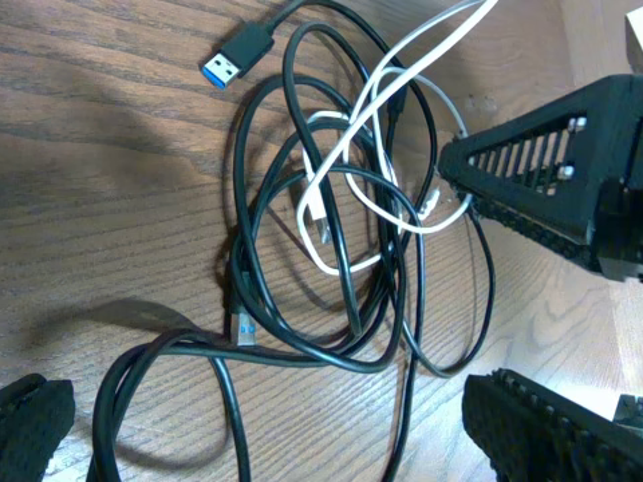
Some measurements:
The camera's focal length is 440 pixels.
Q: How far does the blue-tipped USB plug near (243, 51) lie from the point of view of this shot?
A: 19.2 centimeters
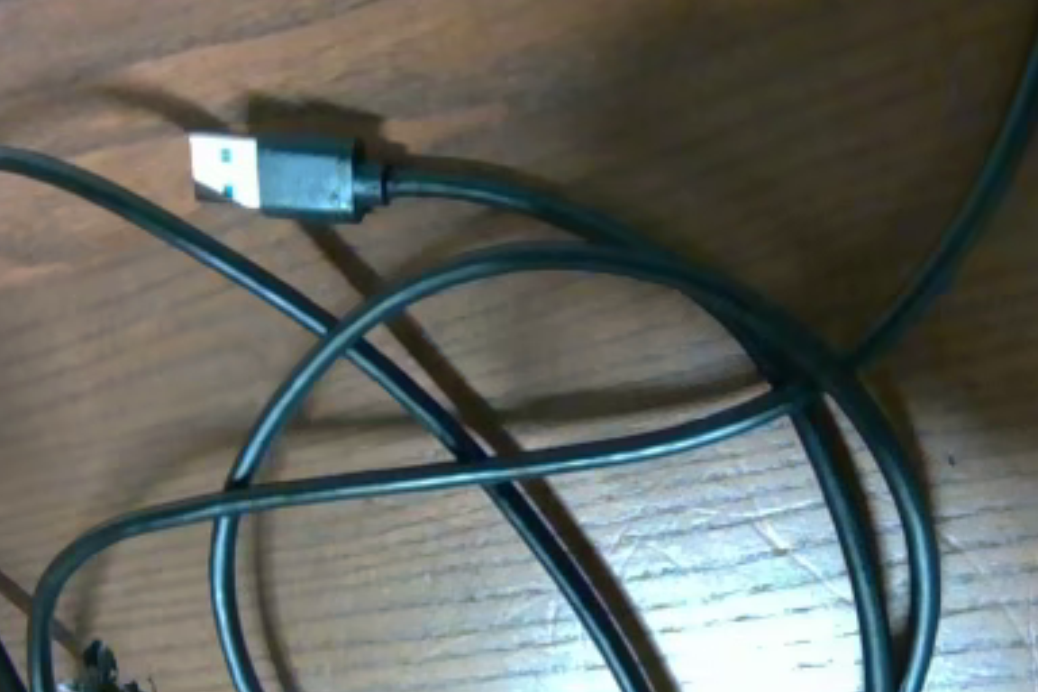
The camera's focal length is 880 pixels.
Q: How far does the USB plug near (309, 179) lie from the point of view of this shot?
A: 15.1 centimeters
